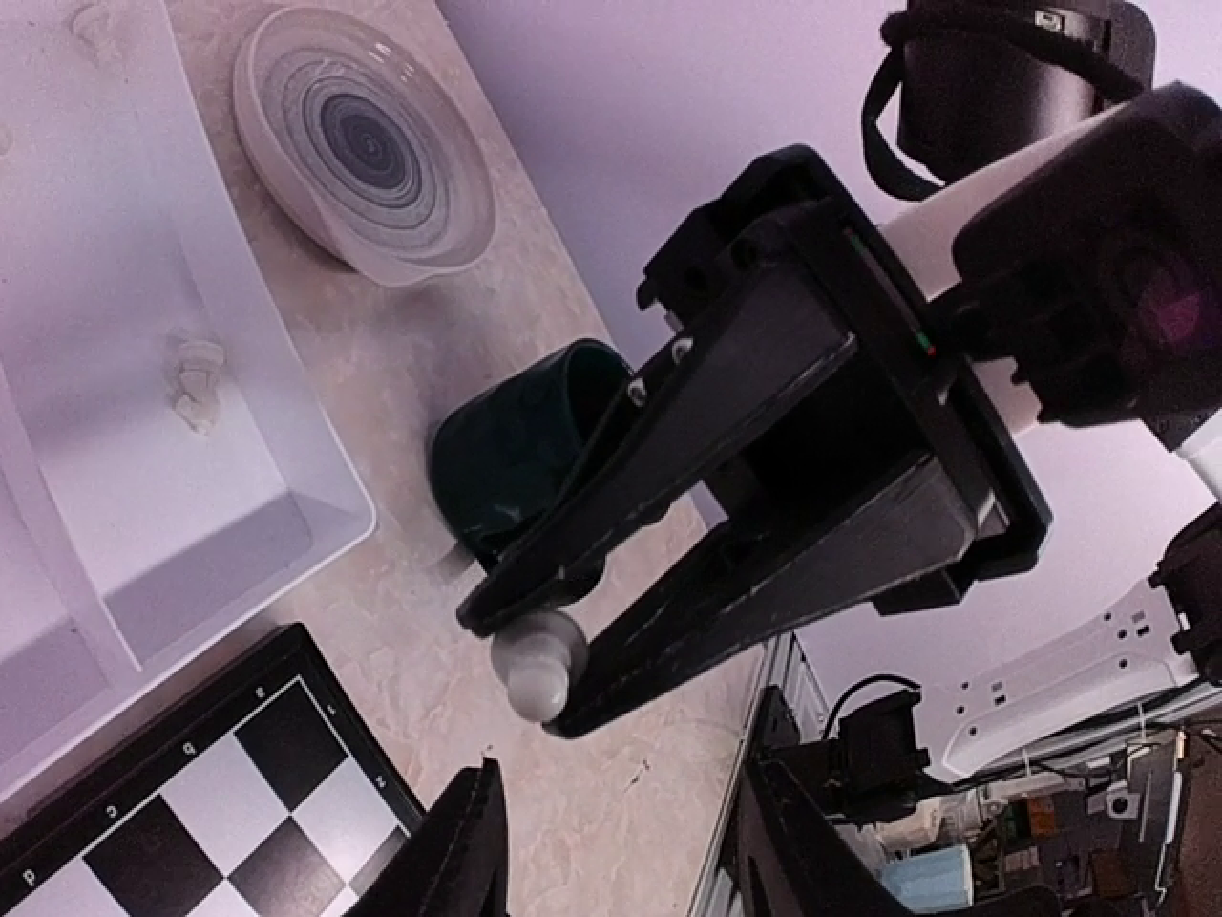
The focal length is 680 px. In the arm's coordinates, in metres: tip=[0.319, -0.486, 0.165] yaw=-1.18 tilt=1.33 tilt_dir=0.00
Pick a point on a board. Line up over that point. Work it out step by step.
Board: at (256, 803)
Spot straight below the gripper: (223, 807)
Offset right in the picture ≈ 0.011 m
Offset up in the picture ≈ 0.004 m
Picture right, in the arm's axes = (cos(yaw), sin(yaw)) = (cos(-1.18), sin(-1.18)) = (0.381, -0.925)
Picture up, in the arm's axes = (-sin(yaw), cos(yaw)) = (0.925, 0.381)
Move = offset right * picture right + offset up * picture up = 0.011 * (0.381, -0.925) + 0.004 * (0.925, 0.381) = (0.008, -0.009) m
Goal = tip + move = (0.319, -0.486) + (0.008, -0.009) = (0.327, -0.495) m
Length of the move = sqrt(0.008^2 + (-0.009)^2) = 0.012 m
Lined up before the move (within 0.02 m)? 0.012 < 0.02, so yes
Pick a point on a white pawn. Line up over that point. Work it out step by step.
White pawn: at (541, 654)
Spot straight below the gripper: (223, 807)
Offset right in the picture ≈ -0.016 m (as if seen from straight overhead; perspective puts the point's pixel right of the landing spot)
Offset up in the picture ≈ 0.019 m
Picture right, in the arm's axes = (cos(yaw), sin(yaw)) = (cos(-1.18), sin(-1.18)) = (0.381, -0.925)
Picture up, in the arm's axes = (-sin(yaw), cos(yaw)) = (0.925, 0.381)
Move = offset right * picture right + offset up * picture up = -0.016 * (0.381, -0.925) + 0.019 * (0.925, 0.381) = (0.011, 0.022) m
Goal = tip + move = (0.319, -0.486) + (0.011, 0.022) = (0.330, -0.464) m
Length of the move = sqrt(0.011^2 + 0.022^2) = 0.025 m
Lined up before the move (within 0.02 m)? 0.025 >= 0.02, so no
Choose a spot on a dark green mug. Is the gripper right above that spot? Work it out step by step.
Dark green mug: at (506, 449)
Spot straight below the gripper: (223, 807)
Offset right in the picture ≈ 0.071 m
Offset up in the picture ≈ 0.161 m
Picture right, in the arm's axes = (cos(yaw), sin(yaw)) = (cos(-1.18), sin(-1.18)) = (0.381, -0.925)
Picture up, in the arm's axes = (-sin(yaw), cos(yaw)) = (0.925, 0.381)
Move = offset right * picture right + offset up * picture up = 0.071 * (0.381, -0.925) + 0.161 * (0.925, 0.381) = (0.176, -0.004) m
Goal = tip + move = (0.319, -0.486) + (0.176, -0.004) = (0.495, -0.490) m
Length of the move = sqrt(0.176^2 + (-0.004)^2) = 0.176 m
Lined up (within 0.02 m)? 0.176 >= 0.02, so no
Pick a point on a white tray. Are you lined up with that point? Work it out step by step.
White tray: at (149, 533)
Spot straight below the gripper: (223, 807)
Offset right in the picture ≈ -0.042 m
Offset up in the picture ≈ 0.076 m
Picture right, in the arm's axes = (cos(yaw), sin(yaw)) = (cos(-1.18), sin(-1.18)) = (0.381, -0.925)
Picture up, in the arm's axes = (-sin(yaw), cos(yaw)) = (0.925, 0.381)
Move = offset right * picture right + offset up * picture up = -0.042 * (0.381, -0.925) + 0.076 * (0.925, 0.381) = (0.054, 0.068) m
Goal = tip + move = (0.319, -0.486) + (0.054, 0.068) = (0.373, -0.418) m
Length of the move = sqrt(0.054^2 + 0.068^2) = 0.087 m
Lined up (within 0.02 m)? 0.087 >= 0.02, so no
